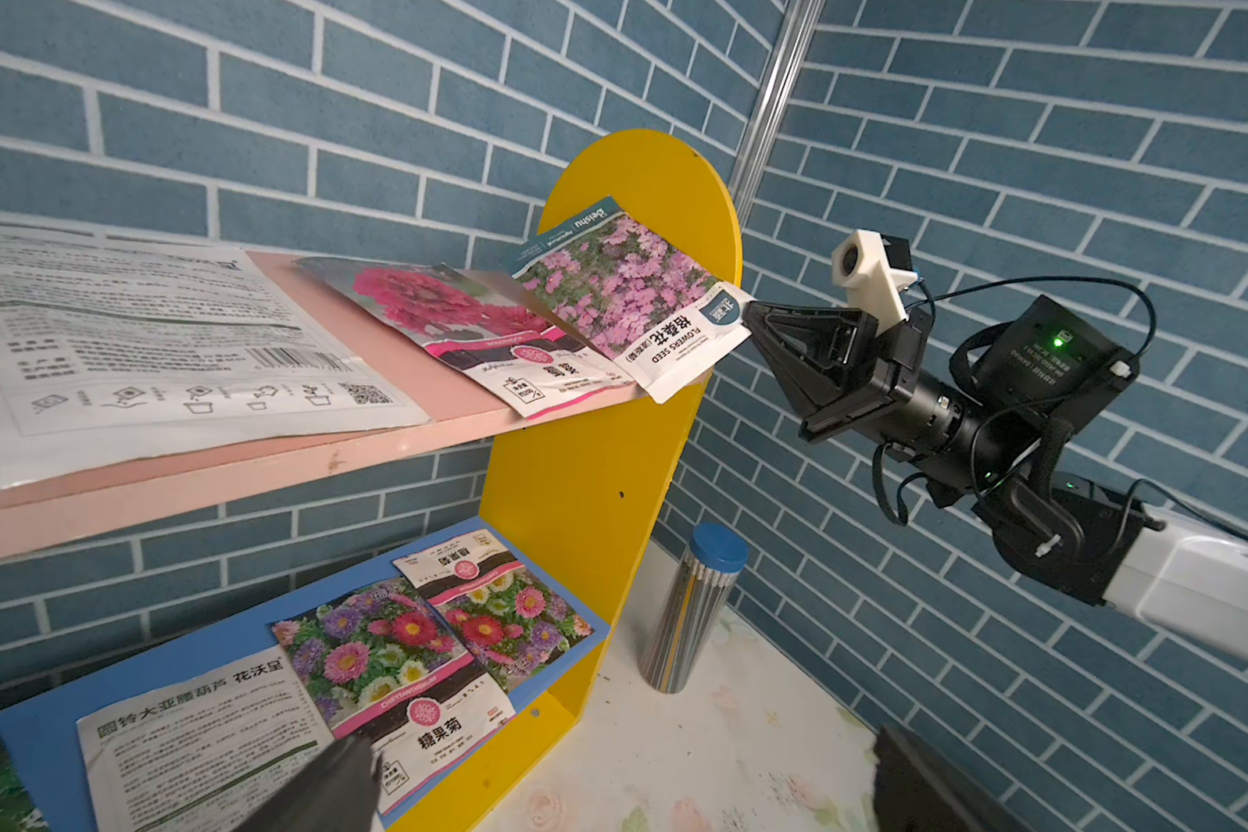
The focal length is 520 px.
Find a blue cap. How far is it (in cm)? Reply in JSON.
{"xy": [720, 548], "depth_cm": 59.3}
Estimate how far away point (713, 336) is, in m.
0.338
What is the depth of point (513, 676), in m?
0.435
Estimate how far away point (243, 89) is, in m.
0.364
